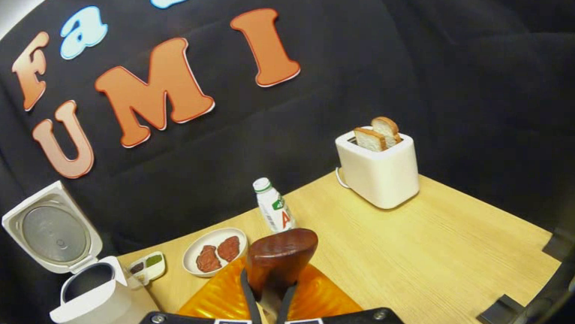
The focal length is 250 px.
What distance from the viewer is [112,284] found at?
29.2cm

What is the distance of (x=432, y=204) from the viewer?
1.509 feet

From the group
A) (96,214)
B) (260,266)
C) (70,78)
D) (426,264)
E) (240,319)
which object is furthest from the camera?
(96,214)

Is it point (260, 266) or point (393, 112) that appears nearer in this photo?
point (260, 266)

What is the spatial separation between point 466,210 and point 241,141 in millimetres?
687

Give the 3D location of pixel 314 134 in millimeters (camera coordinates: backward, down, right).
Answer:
(-839, -110, 98)

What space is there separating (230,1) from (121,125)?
2.028ft

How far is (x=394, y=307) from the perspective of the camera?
11.10 inches

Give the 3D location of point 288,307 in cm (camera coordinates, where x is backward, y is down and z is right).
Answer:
(-8.6, 7.2, 0.2)

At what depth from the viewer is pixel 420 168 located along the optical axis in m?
0.957

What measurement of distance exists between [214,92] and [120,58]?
1.231 ft

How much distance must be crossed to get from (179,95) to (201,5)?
36.8cm

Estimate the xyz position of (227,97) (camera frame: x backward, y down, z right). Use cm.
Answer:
(-72.9, -23.5, -19.0)

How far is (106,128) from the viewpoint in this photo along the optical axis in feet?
2.179

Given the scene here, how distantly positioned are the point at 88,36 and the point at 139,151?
54.8 centimetres

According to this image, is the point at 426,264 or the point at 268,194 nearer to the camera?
the point at 426,264

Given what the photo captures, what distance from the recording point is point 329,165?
886 millimetres

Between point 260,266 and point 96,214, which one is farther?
point 96,214

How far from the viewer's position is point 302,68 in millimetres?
763

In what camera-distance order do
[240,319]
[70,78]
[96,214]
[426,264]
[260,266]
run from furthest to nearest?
1. [96,214]
2. [70,78]
3. [426,264]
4. [260,266]
5. [240,319]

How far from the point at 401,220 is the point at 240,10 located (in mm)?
849

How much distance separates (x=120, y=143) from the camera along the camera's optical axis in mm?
693

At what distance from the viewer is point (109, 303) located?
25.0cm
